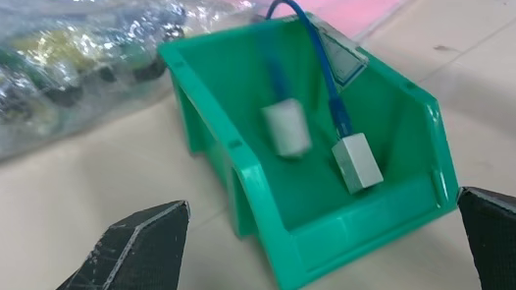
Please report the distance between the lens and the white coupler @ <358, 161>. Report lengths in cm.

Roughly 23.8 cm.

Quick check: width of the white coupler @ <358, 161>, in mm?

About 22 mm across.

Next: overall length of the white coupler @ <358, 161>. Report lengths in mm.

I'd say 34 mm.

